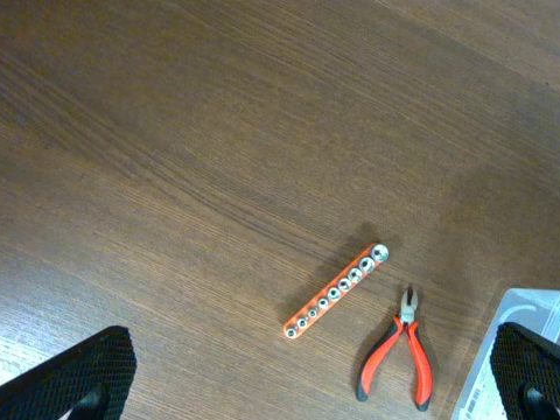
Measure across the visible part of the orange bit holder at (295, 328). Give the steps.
Actual span ≈ 12.3 cm
Opposite edges: (286, 336), (384, 246)
Span in the image = √((384 − 286)² + (336 − 246)²) = 133 px
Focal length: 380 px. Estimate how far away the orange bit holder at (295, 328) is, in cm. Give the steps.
Distance = focal length × actual span ÷ span in the image = 380 × 12.3 ÷ 133 = 35.1 cm
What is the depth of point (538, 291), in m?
0.344
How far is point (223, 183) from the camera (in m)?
0.364
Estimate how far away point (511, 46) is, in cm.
40.2
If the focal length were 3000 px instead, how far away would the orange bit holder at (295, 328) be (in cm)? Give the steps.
Distance = focal length × actual span ÷ span in the image = 3000 × 12.3 ÷ 133 = 277.4 cm
